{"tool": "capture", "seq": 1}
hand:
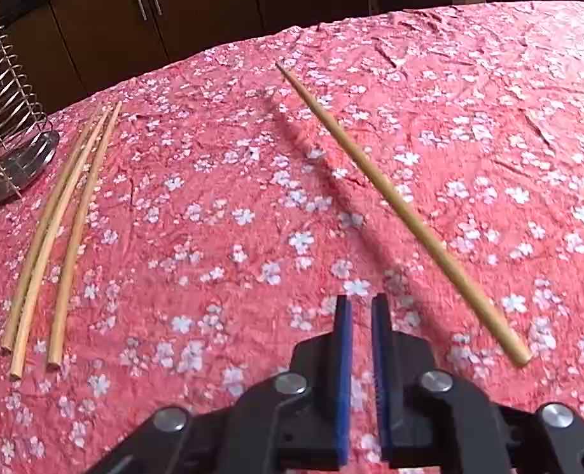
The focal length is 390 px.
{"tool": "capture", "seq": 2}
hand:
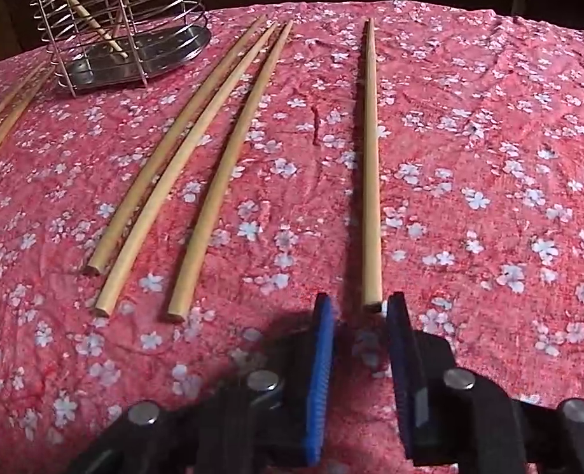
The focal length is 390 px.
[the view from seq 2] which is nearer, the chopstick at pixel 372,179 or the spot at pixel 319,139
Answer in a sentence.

The nearer one is the chopstick at pixel 372,179.

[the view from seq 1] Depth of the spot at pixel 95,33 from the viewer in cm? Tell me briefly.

About 119.1 cm.

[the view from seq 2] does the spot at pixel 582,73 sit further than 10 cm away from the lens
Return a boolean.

True

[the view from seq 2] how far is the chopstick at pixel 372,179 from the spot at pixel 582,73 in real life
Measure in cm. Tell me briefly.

Roughly 22.0 cm.

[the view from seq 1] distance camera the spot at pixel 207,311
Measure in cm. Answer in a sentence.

I'd estimate 17.4 cm.

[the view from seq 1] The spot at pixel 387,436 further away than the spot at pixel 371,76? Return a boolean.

False

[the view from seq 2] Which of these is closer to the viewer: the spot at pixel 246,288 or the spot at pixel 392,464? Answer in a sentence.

It looks like the spot at pixel 392,464 is nearer.

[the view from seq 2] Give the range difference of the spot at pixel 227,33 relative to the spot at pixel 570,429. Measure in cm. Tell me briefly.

25.1 cm farther.

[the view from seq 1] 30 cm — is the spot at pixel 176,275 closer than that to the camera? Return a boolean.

True

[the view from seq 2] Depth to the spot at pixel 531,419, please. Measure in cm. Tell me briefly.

6.4 cm, roughly.

